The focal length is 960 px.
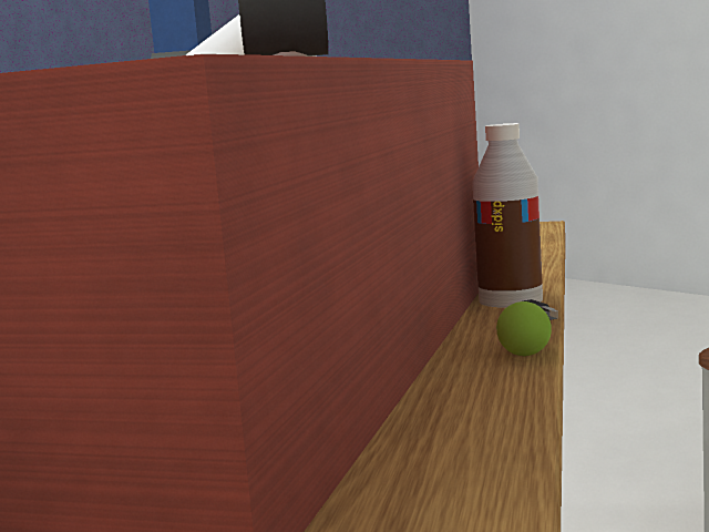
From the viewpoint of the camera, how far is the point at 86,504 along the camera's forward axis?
0.42 meters

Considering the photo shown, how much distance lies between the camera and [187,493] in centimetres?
40.2

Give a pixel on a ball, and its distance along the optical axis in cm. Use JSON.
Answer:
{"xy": [523, 328], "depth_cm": 68.8}

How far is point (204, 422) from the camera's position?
1.291 ft

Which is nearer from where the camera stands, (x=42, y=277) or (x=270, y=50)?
(x=42, y=277)

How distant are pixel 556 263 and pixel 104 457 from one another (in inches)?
28.17

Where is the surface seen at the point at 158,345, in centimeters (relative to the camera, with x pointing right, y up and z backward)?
(-8.0, -3.2, -39.2)

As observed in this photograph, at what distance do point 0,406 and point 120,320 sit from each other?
2.94 inches

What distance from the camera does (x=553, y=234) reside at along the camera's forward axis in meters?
1.23

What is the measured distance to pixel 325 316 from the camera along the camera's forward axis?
490 mm

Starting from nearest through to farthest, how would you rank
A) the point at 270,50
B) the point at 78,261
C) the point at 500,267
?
1. the point at 78,261
2. the point at 500,267
3. the point at 270,50

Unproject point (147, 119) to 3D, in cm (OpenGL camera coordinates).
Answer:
(-8.0, 5.7, -37.4)

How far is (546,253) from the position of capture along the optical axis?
1.10 m

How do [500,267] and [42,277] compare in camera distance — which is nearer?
[42,277]

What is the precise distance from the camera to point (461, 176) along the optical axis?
85.6 cm

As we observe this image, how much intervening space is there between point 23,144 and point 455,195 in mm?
491

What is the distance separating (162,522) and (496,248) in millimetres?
506

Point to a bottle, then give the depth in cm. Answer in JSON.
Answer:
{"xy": [506, 222], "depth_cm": 84.6}

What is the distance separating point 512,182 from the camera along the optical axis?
839 mm
